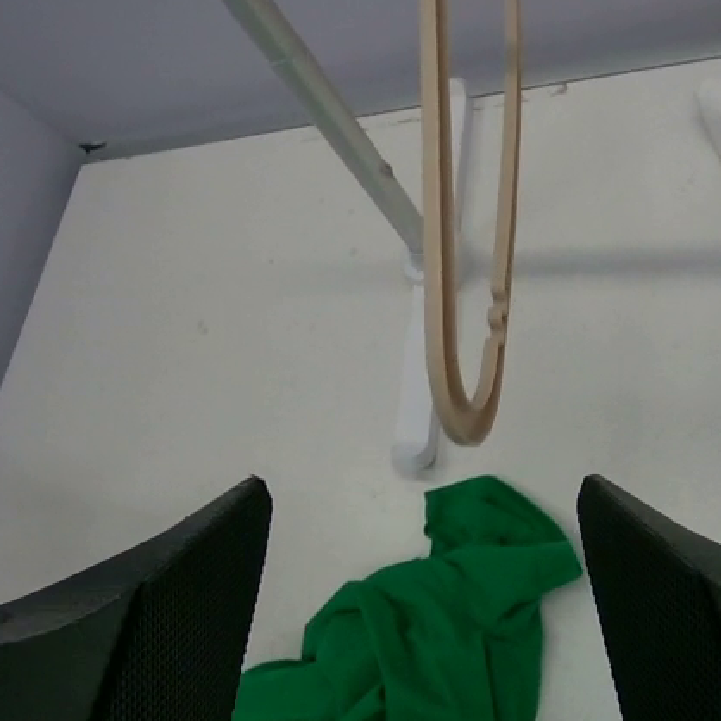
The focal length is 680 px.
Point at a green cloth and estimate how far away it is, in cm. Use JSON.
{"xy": [411, 692], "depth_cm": 40.8}
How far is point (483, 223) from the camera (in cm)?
60.1
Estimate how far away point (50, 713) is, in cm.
6.4
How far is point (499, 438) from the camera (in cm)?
52.7
